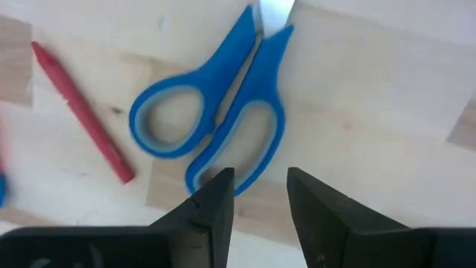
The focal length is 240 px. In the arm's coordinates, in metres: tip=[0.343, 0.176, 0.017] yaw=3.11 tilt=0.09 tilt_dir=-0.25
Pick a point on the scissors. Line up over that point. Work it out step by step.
Scissors: pixel (250, 82)
Spot straight below the gripper: (261, 150)
Offset right in the picture ≈ -0.006 m
Offset up in the picture ≈ 0.039 m
Picture right, in the arm's axes = (cos(yaw), sin(yaw)) = (cos(3.11), sin(3.11)) = (-1.000, 0.032)
Picture up, in the arm's axes = (-sin(yaw), cos(yaw)) = (-0.032, -1.000)
Move = offset right × picture right + offset up × picture up = -0.006 × (-1.000, 0.032) + 0.039 × (-0.032, -1.000) = (0.005, -0.039) m
Goal = tip + move = (0.343, 0.176) + (0.005, -0.039) = (0.348, 0.137) m
Length of the move = √(0.005² + (-0.039)²) = 0.039 m
Lined up before moving (within 0.02 m)? 0.039 ≥ 0.02, so no
